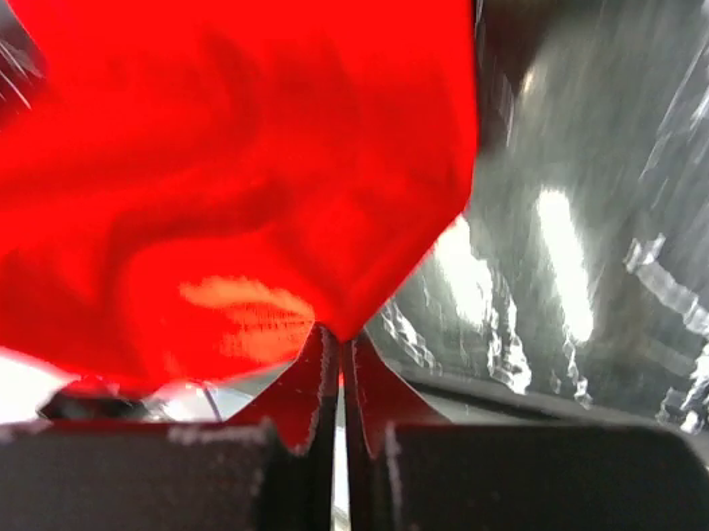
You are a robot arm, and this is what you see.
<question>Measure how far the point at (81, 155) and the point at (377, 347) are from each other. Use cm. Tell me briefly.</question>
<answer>19.7 cm</answer>
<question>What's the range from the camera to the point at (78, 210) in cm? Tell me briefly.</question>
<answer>23.4 cm.</answer>
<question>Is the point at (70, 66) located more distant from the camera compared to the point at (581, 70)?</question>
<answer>Yes.</answer>
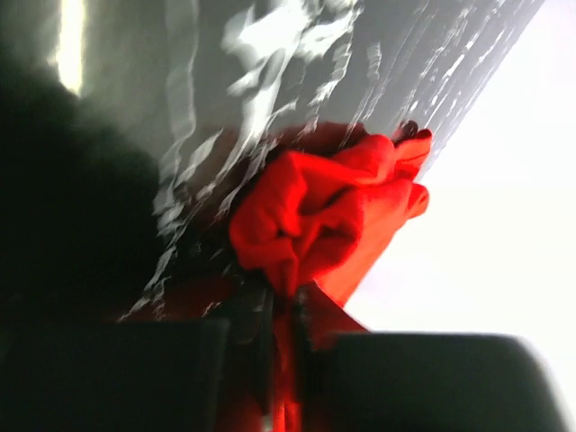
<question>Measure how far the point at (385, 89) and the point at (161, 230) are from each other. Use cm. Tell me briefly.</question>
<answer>11.5 cm</answer>
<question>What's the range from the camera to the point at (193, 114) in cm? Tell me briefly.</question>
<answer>6.6 cm.</answer>
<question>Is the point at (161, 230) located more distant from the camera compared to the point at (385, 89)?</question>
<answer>No.</answer>
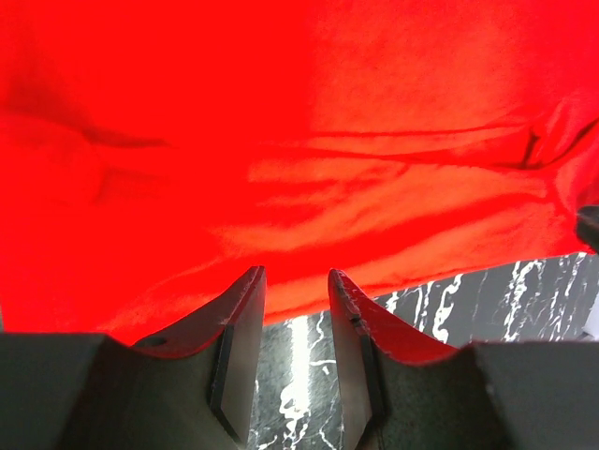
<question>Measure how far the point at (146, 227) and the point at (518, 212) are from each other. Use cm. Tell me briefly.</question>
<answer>33.4 cm</answer>
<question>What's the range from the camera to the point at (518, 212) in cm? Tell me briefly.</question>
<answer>35.0 cm.</answer>
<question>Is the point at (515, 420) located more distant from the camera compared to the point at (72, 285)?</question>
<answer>No.</answer>
